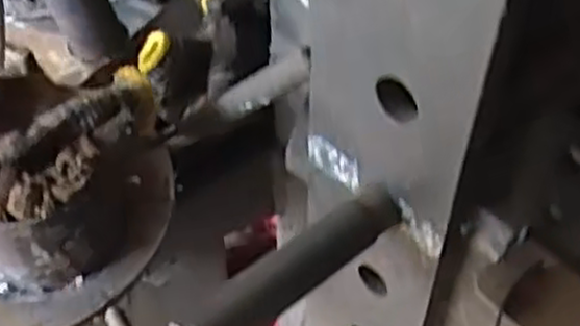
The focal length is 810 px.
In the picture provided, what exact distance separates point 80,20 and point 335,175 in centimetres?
29.8

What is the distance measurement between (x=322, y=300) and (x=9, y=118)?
333 mm

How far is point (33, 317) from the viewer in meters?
0.56

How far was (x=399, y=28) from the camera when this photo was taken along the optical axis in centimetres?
41.9

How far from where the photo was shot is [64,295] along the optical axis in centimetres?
56.2

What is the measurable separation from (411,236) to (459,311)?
0.274 ft

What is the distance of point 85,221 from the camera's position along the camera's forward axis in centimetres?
52.3

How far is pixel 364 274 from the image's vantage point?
0.59m

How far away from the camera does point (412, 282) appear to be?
559mm

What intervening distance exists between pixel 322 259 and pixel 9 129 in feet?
0.70

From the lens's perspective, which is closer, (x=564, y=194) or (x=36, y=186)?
(x=36, y=186)

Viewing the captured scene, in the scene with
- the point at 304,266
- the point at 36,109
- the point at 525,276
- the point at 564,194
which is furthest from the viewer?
the point at 564,194

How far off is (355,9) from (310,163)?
0.14m

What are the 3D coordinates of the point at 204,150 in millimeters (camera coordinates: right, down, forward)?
(-79, -11, 756)

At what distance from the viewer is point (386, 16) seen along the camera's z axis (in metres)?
0.42

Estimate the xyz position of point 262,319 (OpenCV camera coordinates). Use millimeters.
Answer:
(-16, 91, 468)

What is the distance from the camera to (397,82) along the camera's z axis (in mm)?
447

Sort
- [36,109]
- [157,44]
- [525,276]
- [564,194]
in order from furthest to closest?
[564,194] → [157,44] → [36,109] → [525,276]

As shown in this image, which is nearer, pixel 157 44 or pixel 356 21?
pixel 356 21

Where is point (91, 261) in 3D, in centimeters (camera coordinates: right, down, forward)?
(-13.6, 6.8, 55.9)

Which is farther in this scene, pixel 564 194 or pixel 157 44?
pixel 564 194

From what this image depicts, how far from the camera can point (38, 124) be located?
528mm

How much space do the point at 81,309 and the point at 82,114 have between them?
0.13 meters
